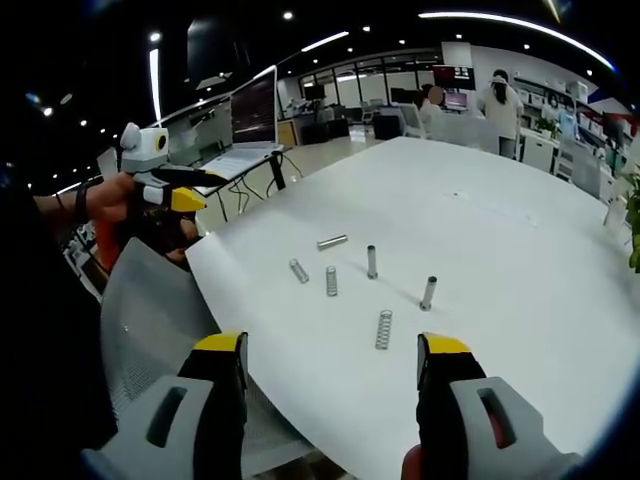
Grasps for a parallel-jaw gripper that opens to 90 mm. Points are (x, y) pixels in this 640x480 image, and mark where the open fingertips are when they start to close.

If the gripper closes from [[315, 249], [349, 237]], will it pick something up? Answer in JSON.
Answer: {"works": true}

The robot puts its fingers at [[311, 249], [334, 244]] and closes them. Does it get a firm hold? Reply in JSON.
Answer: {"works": false, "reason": "finger_hits_object"}

